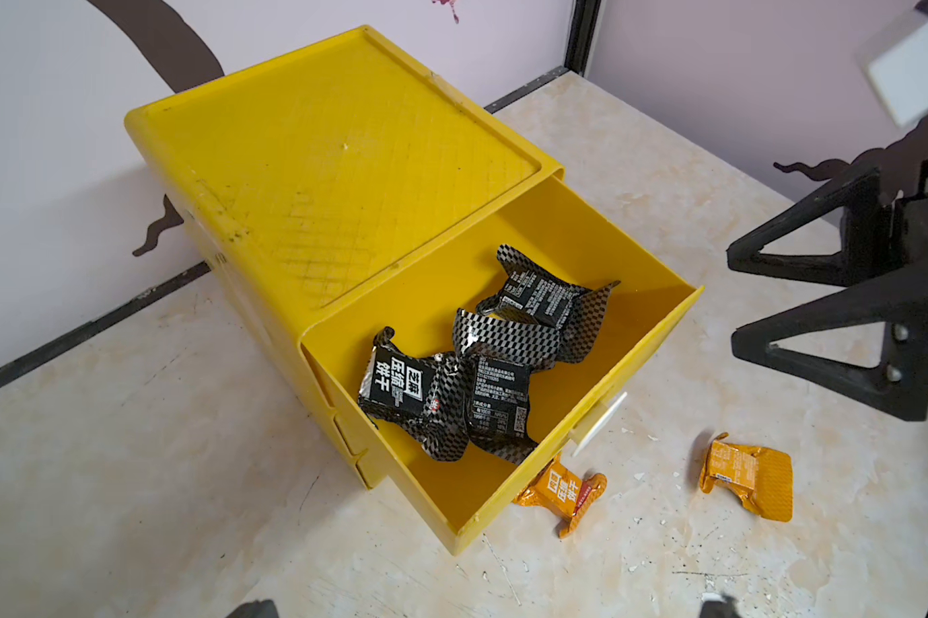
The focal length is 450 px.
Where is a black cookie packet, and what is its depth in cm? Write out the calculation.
Pixel: (536, 297)
Endpoints: (502, 288), (600, 326)
Size in the image = √((600 - 502)² + (326 - 288)²) = 105 px
True size ≈ 6.6 cm
Depth = focal length × true size / size in the image = 450 × 6.6 / 105 = 28.3 cm
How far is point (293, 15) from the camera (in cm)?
47.4
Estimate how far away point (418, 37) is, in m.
0.590
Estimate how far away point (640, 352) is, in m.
0.237
